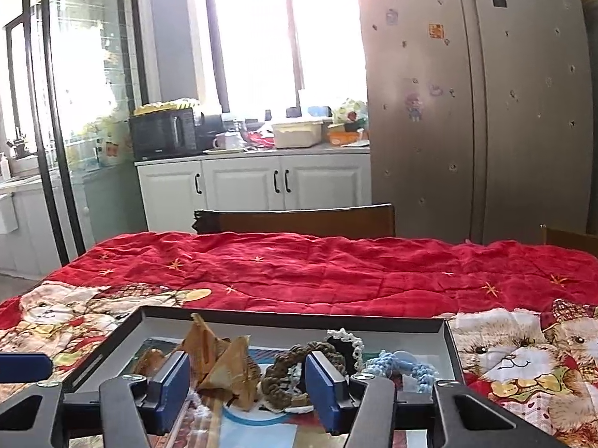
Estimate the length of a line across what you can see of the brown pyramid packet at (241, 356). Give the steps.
Real span ~ 4.6 cm
Opposite edges: (227, 390), (249, 338)
Span in pixels = sqrt((249 - 227)**2 + (390 - 338)**2) = 56 px
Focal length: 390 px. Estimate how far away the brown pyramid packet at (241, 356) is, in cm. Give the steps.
Distance from the camera = focal length * real span / span in pixels = 390 * 4.6 / 56 = 32.0 cm
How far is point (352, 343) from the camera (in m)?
0.318
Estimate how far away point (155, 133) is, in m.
2.080
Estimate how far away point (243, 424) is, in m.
0.284
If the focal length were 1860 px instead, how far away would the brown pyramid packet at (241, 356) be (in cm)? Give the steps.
Distance from the camera = focal length * real span / span in pixels = 1860 * 4.6 / 56 = 152.8 cm
